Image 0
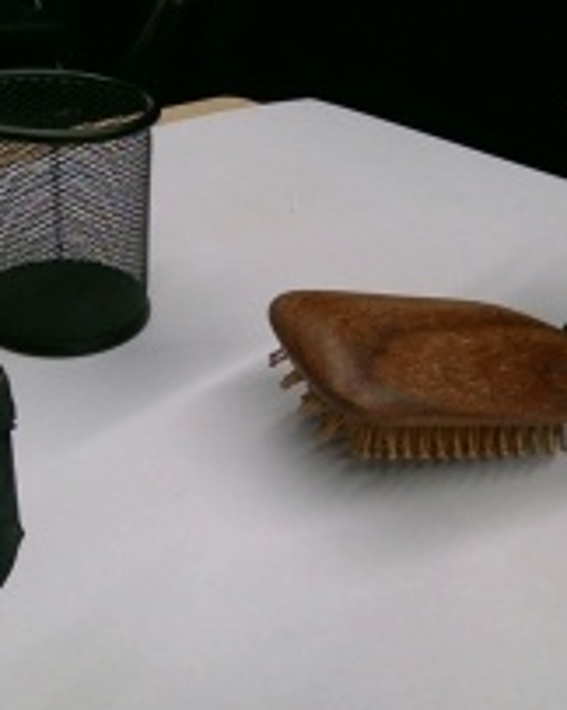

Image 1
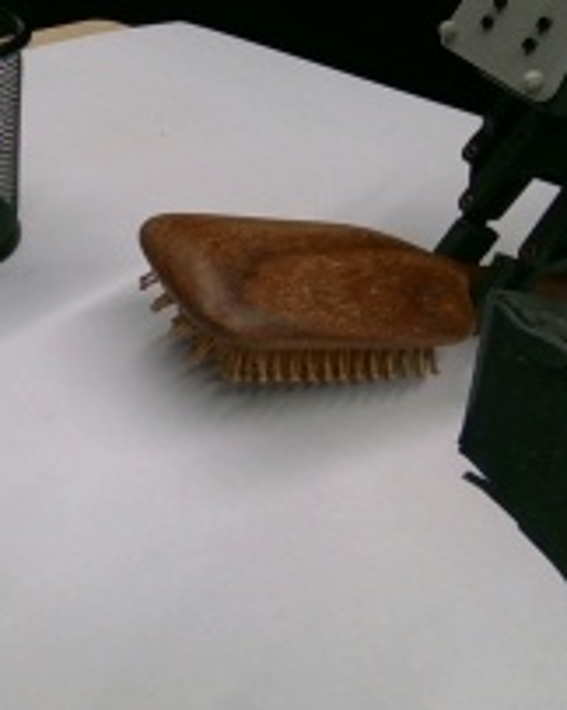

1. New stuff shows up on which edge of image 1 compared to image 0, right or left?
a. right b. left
a
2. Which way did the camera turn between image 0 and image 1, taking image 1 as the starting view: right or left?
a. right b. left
b
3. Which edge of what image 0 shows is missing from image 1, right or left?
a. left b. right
a
